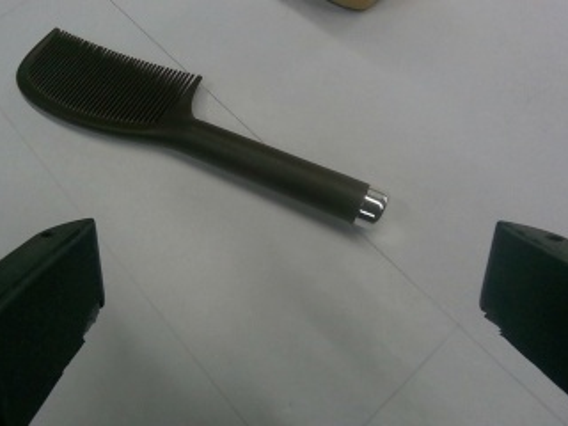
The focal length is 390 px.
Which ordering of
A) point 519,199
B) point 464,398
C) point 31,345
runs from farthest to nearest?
point 519,199 → point 464,398 → point 31,345

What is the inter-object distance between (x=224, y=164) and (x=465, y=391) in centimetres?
14.2

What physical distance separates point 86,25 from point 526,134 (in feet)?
0.834

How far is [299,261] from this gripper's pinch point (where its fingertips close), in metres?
0.068

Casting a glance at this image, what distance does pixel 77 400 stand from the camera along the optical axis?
0.512 ft

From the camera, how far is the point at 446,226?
0.185 metres

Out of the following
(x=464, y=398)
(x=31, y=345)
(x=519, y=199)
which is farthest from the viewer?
(x=519, y=199)

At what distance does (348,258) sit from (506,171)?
0.090m

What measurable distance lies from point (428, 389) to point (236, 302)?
8.7 centimetres

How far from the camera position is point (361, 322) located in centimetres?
17.0

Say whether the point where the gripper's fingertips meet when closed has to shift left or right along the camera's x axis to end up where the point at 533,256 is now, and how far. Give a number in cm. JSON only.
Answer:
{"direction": "right", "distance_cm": 5.1}

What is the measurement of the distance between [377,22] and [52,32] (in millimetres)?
192

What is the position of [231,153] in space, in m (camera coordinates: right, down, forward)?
(-0.025, -0.028, 0.181)

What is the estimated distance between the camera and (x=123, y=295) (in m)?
0.171

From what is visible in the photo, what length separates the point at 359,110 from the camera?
20.6 cm

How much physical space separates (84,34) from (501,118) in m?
0.239

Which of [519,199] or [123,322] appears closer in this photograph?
[123,322]

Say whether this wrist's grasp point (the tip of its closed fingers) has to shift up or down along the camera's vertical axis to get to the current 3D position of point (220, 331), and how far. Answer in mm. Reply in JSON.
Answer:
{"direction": "down", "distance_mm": 45}

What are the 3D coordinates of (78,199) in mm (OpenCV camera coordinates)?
(-103, -7, 187)

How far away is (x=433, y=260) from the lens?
0.589 feet

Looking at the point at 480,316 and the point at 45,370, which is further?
the point at 480,316

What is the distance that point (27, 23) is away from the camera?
22.5 cm

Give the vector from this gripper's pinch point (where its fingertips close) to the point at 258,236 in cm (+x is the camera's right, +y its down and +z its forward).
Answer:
(-1.3, 0.5, 6.9)

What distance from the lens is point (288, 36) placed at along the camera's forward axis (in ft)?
0.731

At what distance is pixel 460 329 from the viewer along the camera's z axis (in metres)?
0.169

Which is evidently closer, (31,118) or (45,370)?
(45,370)

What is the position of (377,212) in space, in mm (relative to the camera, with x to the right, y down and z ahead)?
(38, 0, 165)
